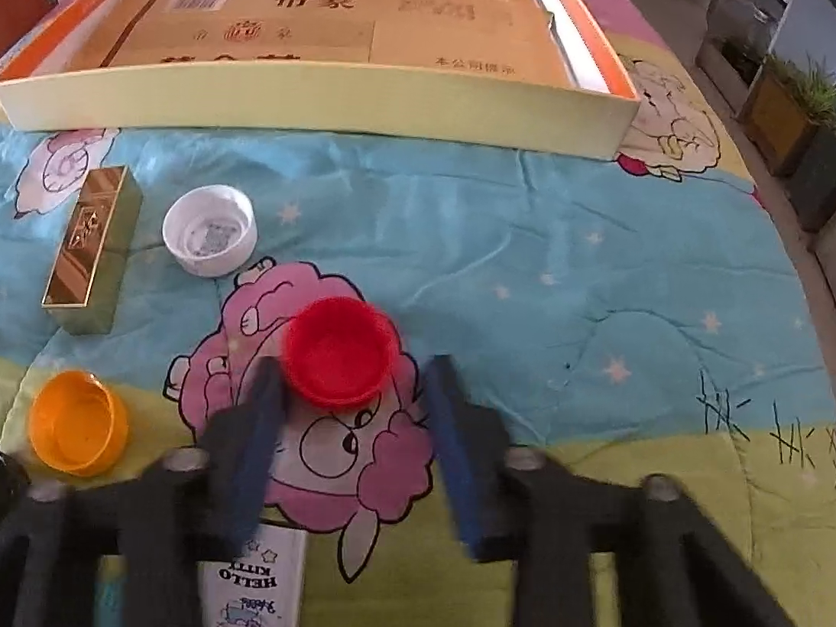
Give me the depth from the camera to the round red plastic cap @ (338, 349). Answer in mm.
129mm
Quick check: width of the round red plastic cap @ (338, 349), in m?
0.031m
